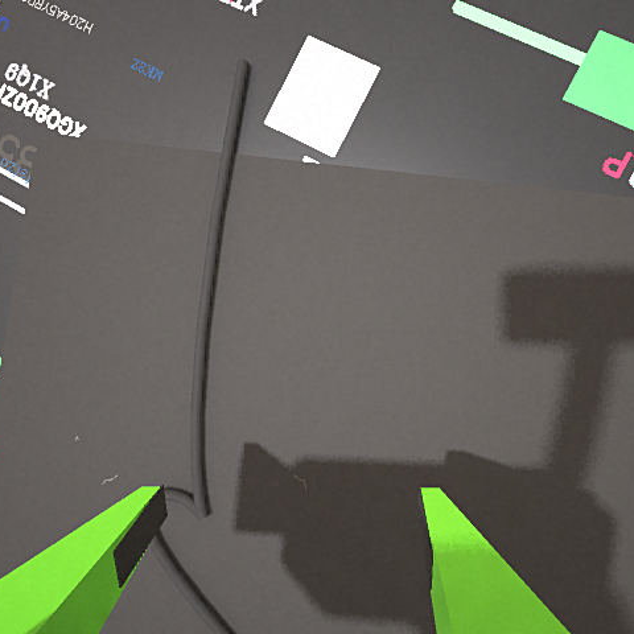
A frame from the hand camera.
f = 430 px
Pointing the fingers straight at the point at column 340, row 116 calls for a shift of 1.3 cm to the right and 13.6 cm up.
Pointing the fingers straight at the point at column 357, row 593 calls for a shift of 2.1 cm to the right and 7.1 cm down.
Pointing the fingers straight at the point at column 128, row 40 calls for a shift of 9.3 cm to the left and 17.5 cm up.
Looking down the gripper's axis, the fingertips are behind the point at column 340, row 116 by 8.9 cm.
